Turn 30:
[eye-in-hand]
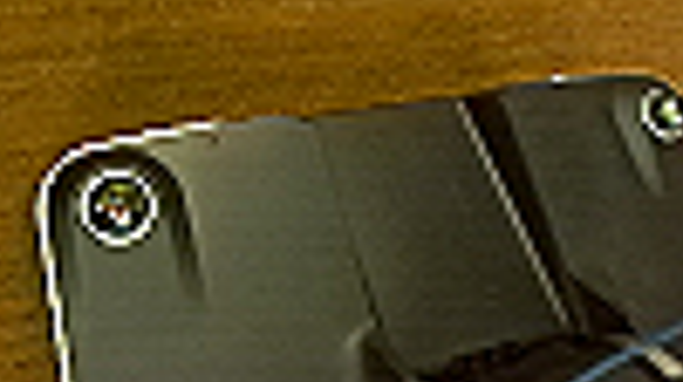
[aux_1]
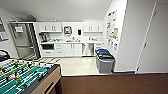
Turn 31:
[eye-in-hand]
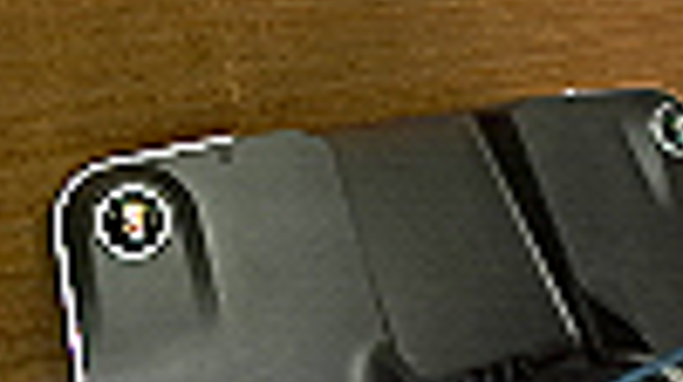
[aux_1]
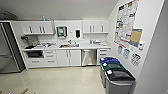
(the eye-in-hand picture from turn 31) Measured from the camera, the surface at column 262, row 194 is 49.5 cm away.
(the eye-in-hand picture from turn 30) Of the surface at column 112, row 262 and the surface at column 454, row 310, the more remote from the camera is the surface at column 454, row 310.
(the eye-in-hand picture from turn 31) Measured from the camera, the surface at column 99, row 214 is 44.5 cm away.
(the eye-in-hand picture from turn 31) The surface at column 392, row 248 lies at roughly 54.9 cm from the camera.
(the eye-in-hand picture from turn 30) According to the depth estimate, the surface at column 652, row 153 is 64.1 cm from the camera.
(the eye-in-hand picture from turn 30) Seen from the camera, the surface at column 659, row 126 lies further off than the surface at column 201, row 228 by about 18.3 cm.
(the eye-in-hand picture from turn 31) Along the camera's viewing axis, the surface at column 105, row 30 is 70.3 cm out.
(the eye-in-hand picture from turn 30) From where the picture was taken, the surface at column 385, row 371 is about 45.2 cm away.
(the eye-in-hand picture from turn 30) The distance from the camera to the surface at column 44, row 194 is 42.9 cm.
